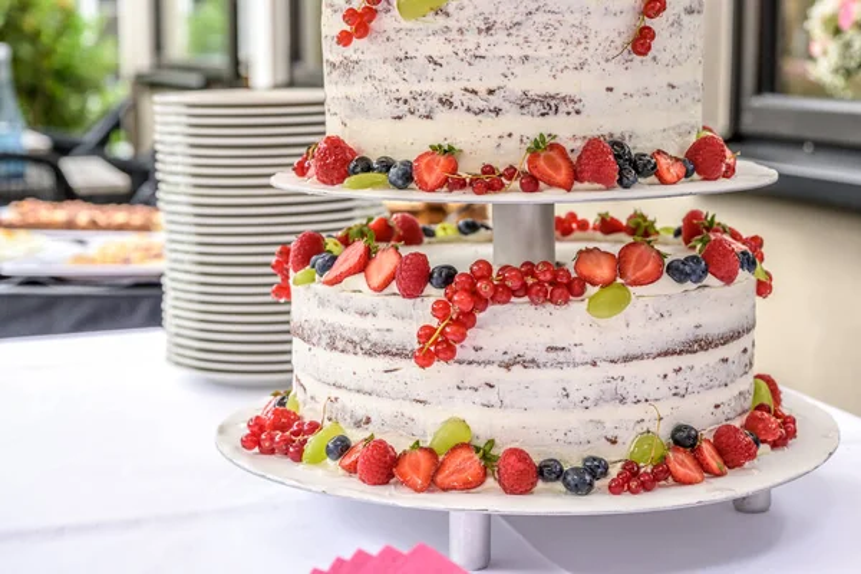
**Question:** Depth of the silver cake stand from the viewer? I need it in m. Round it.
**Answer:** 1.07m

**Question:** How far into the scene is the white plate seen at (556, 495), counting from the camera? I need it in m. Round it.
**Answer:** 1.07m

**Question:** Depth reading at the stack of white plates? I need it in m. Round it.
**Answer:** 1.44m

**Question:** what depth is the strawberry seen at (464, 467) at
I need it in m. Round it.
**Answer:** 1.08m

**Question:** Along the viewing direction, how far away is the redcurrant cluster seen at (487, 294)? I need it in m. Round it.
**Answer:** 1.08m

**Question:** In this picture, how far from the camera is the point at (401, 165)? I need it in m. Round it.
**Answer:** 1.09m

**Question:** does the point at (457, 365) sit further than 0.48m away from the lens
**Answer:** yes

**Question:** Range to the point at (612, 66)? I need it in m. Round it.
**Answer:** 1.10m

